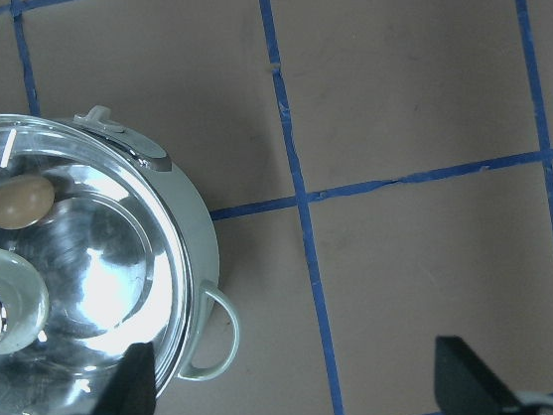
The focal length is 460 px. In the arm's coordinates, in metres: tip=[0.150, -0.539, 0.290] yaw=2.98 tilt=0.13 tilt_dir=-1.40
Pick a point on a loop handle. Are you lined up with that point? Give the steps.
Loop handle: at (214, 338)
Where the gripper would land: (284, 246)
Offset right in the picture ≈ -0.069 m
Offset up in the picture ≈ -0.090 m
Picture right, in the arm's axes = (cos(yaw), sin(yaw)) = (cos(2.98), sin(2.98)) = (-0.987, 0.161)
Picture up, in the arm's axes = (-sin(yaw), cos(yaw)) = (-0.161, -0.987)
Move = offset right × picture right + offset up × picture up = -0.069 × (-0.987, 0.161) + (-0.090) × (-0.161, -0.987) = (0.083, 0.078) m
New position = tip + move = (0.150, -0.539) + (0.083, 0.078) = (0.233, -0.461) m
Length of the move = √(0.083² + 0.078²) = 0.114 m
Lined up (within 0.02 m)? 0.114 ≥ 0.02, so no
